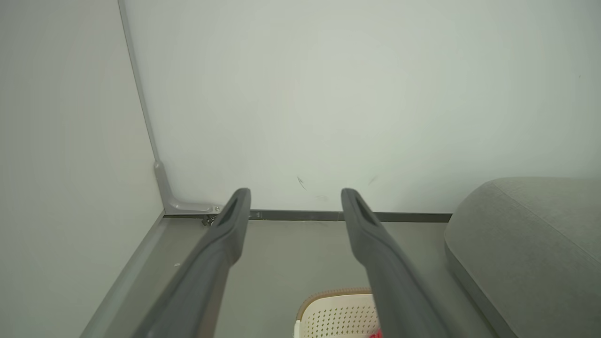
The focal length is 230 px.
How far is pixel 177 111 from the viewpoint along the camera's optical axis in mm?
705

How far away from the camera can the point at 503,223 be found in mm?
510

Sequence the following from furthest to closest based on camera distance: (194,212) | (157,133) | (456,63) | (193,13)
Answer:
(194,212), (157,133), (456,63), (193,13)

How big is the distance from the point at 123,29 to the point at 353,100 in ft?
2.233

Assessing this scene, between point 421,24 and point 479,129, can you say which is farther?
point 479,129

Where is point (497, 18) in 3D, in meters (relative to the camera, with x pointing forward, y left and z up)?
(0.595, -0.554, 0.455)

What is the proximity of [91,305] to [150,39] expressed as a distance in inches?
27.35

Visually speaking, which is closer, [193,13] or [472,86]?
[193,13]

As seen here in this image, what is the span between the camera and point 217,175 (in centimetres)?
81.1

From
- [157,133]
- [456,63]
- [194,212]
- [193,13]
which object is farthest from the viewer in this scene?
[194,212]

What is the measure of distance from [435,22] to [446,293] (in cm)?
78.3

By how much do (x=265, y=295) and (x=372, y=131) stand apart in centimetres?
60.4

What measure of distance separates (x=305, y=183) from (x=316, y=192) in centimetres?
5.6

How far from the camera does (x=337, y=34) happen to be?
623 mm

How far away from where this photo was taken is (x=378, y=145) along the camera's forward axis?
0.780 m

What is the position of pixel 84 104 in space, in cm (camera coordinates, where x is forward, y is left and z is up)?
(47.3, 47.3, 16.4)

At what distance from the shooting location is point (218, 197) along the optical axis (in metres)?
0.854

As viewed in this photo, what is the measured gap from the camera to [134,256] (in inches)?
25.44

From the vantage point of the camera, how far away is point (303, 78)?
675mm

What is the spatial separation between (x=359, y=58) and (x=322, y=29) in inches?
5.23

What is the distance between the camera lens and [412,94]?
702mm

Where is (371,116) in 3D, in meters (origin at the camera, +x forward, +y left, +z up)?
(0.731, -0.229, 0.206)

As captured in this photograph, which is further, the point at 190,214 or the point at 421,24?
the point at 190,214
